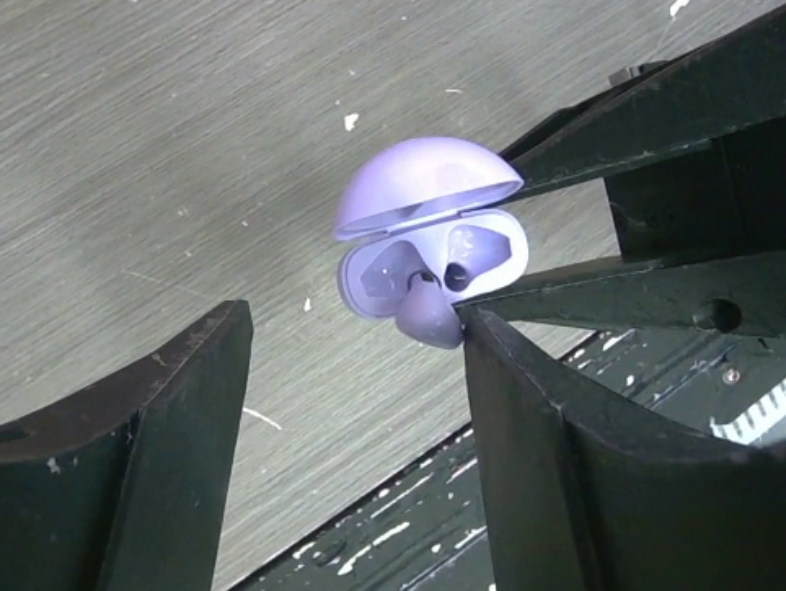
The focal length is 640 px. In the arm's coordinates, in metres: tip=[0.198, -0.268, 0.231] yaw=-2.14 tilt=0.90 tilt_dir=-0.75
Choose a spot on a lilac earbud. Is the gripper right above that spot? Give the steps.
Lilac earbud: pixel (426, 315)
Spot straight below the gripper: (348, 313)
Error right in the image ≈ 0.017 m
Error up in the image ≈ 0.000 m
Image right, in the arm's axes = (cos(yaw), sin(yaw)) = (cos(-2.14), sin(-2.14)) = (-0.539, -0.842)
Image up, in the arm's axes = (-sin(yaw), cos(yaw)) = (0.842, -0.539)
Move = error right · image right + error up · image up = 0.017 · (-0.539, -0.842) + 0.000 · (0.842, -0.539) = (-0.009, -0.014) m
Target = tip + move = (0.198, -0.268) + (-0.009, -0.014) = (0.189, -0.282) m
Distance to move = √((-0.009)² + (-0.014)²) = 0.017 m
Lined up (within 0.02 m)? 0.017 < 0.02, so yes
